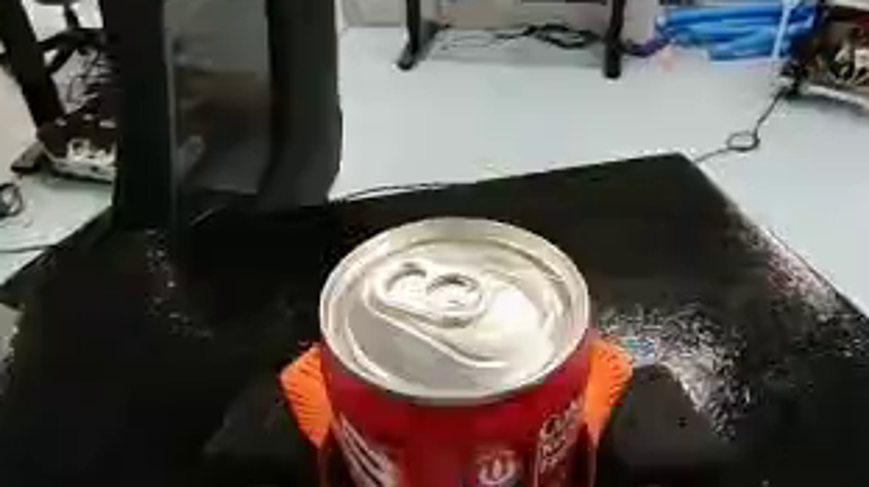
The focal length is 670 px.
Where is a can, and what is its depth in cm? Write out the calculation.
Pixel: (452, 318)
Edge pixels: (335, 439), (575, 439)
Apparent span = 575 − 335 = 240 px
Real span ≈ 5.0 cm
Depth = focal length × real span / apparent span = 670 × 5.0 / 240 = 14.0 cm
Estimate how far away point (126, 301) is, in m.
0.40
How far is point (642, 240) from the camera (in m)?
0.44
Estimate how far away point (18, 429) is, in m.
0.32
